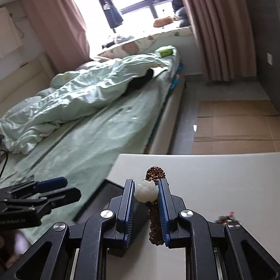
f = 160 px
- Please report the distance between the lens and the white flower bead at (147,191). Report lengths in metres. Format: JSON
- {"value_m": 0.100}
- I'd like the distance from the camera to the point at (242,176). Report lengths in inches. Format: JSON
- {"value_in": 10.0}
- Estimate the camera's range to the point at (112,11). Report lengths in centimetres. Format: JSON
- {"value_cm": 156.3}
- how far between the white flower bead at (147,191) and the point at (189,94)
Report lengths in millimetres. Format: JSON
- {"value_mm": 1526}
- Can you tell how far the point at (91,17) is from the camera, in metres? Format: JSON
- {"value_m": 1.780}
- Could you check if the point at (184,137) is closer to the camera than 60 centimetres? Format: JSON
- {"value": false}
